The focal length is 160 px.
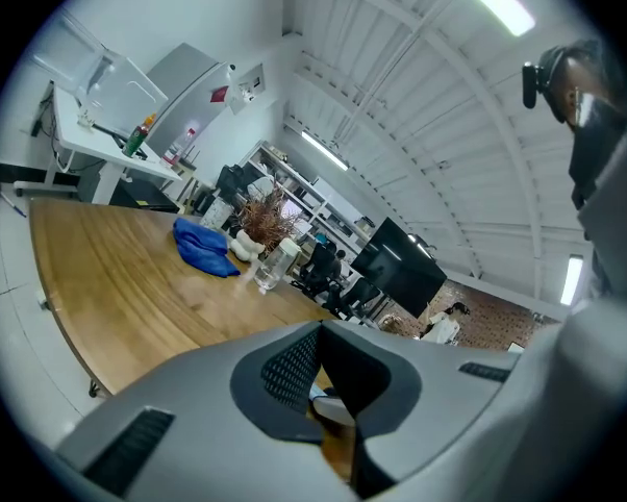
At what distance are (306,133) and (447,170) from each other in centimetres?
260.0

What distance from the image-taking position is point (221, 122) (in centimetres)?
151.0

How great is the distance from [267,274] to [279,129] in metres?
4.142

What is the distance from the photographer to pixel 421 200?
2793 millimetres

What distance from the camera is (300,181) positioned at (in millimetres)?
3534

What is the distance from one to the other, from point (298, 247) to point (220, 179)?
8.451ft

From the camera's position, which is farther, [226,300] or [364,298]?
[364,298]

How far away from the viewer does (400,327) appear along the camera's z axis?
377.9cm

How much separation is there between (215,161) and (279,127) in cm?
202.5

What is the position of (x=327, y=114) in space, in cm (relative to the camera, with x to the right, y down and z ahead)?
(24.7, -259.2, 239.7)

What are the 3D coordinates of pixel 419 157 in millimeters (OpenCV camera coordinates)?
(1649, -1464, 1955)

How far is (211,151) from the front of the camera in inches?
70.88

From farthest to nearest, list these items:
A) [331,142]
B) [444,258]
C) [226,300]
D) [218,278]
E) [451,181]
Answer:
[444,258]
[331,142]
[451,181]
[218,278]
[226,300]

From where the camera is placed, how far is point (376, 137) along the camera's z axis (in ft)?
6.514

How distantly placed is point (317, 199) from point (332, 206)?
428mm

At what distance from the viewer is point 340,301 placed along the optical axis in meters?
2.915

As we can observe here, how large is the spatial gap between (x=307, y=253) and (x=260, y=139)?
2714 millimetres

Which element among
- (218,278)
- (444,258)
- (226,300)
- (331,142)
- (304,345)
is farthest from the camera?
(444,258)

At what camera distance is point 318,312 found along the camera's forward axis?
0.604 m

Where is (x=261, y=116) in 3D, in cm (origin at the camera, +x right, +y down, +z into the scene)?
(-92.0, -235.3, 217.7)

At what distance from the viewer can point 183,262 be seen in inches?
11.09

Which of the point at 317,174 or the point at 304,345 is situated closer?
the point at 304,345

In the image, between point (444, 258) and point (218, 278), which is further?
point (444, 258)
